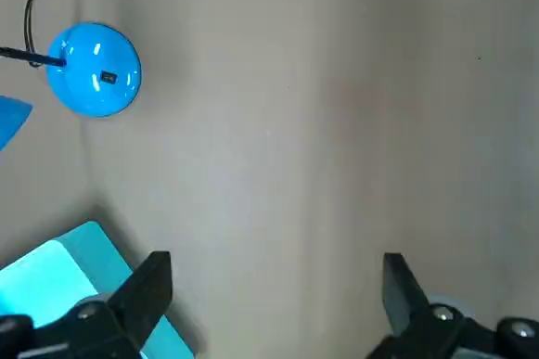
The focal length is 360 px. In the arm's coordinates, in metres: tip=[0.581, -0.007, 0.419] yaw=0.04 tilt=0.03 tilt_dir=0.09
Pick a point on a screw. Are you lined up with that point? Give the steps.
Screw: at (520, 326)
Going straight down, the gripper lands at: (288, 140)
Gap right in the image ~ 0.064 m
Gap up in the image ~ 0.012 m, after correcting for the viewing angle (in raw pixels, the point is below the landing spot)
Image right, in the arm's axes = (cos(yaw), sin(yaw)) = (cos(0.04), sin(0.04)) = (0.999, 0.040)
Image up, in the arm's axes = (-sin(yaw), cos(yaw)) = (-0.040, 0.999)
Move = gap right * image right + gap up * image up = 0.064 * (0.999, 0.040) + 0.012 * (-0.040, 0.999) = (0.063, 0.015) m
New position = tip + move = (0.581, -0.007) + (0.063, 0.015) = (0.644, 0.008) m
Distance to move = sqrt(0.063**2 + 0.015**2) = 0.065 m
Lined up (within 0.02 m)? 0.065 >= 0.02, so no
